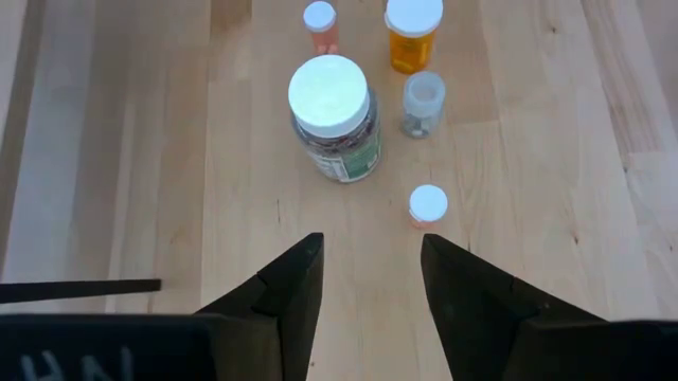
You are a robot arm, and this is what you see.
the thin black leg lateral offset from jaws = left 0.190 m
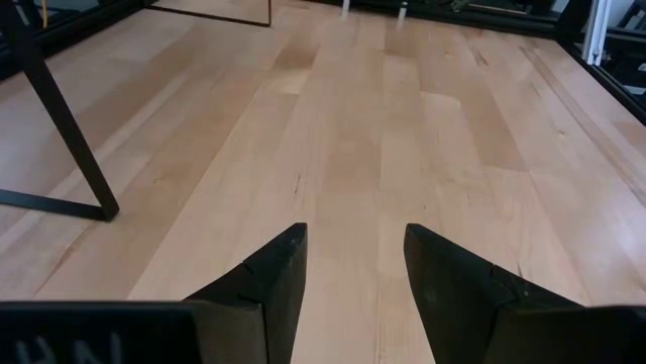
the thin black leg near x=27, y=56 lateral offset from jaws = left 0.141 m
